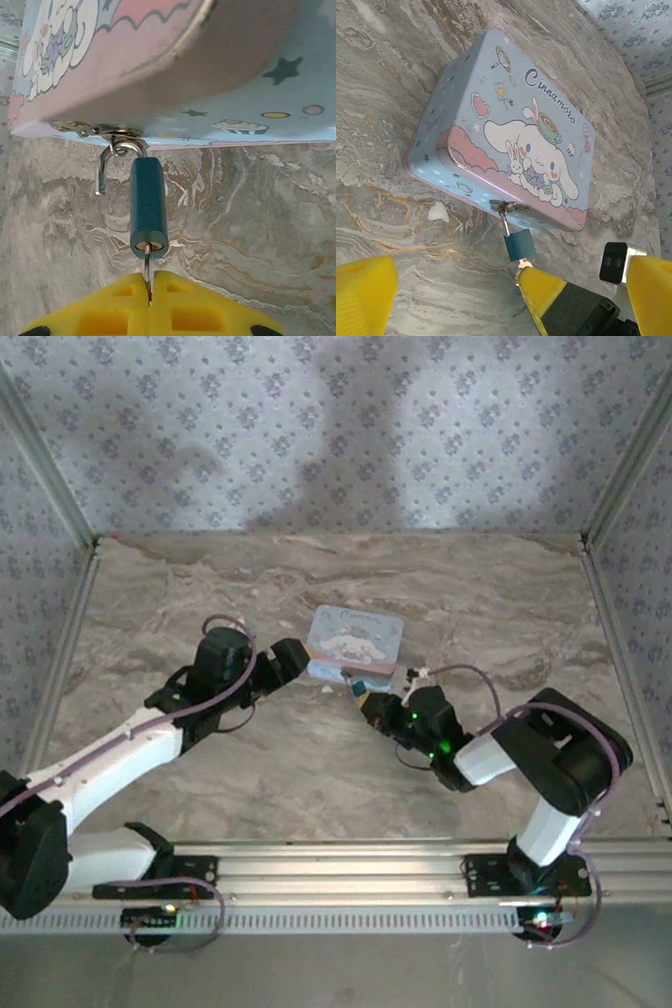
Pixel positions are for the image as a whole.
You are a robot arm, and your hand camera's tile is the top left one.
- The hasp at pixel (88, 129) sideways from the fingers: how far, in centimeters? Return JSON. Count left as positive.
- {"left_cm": 2.1}
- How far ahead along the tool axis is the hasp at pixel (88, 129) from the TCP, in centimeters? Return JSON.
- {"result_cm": 3.6}
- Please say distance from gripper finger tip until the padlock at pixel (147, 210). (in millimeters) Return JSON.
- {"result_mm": 24}
